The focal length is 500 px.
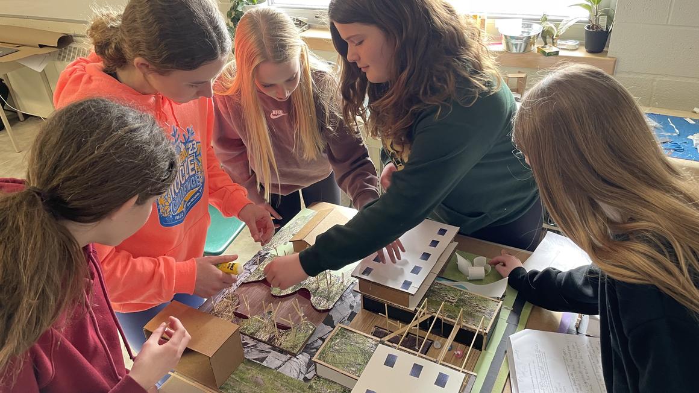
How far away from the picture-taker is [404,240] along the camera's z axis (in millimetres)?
1261

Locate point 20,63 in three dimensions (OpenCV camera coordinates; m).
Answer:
(-2.39, -0.96, 3.59)

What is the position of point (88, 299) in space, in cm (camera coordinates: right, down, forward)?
(-49, 19, 93)

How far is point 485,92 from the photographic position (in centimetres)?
113

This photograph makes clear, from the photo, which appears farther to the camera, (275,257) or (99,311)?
(275,257)

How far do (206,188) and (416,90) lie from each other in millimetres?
715

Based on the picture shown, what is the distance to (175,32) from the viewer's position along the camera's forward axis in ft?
3.41

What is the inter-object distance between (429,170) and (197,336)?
613 mm

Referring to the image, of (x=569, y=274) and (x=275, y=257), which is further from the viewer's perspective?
(x=275, y=257)

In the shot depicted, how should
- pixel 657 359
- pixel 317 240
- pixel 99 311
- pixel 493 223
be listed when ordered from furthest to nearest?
pixel 493 223
pixel 317 240
pixel 99 311
pixel 657 359

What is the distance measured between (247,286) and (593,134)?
2.97 feet

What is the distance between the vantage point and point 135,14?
1.06 metres

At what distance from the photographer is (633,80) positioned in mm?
2145

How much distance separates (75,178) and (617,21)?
2.16 meters

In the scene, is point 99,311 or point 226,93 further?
point 226,93

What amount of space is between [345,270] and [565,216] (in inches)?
24.1

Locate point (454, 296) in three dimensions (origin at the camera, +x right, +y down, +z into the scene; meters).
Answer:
(0.25, 0.24, 1.17)

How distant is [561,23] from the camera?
2301mm

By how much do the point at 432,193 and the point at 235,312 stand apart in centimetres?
57

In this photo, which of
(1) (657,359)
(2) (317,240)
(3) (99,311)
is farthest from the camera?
(2) (317,240)

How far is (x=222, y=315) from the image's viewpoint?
4.01 feet

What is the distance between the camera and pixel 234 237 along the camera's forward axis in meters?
1.93

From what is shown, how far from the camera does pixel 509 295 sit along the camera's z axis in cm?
122
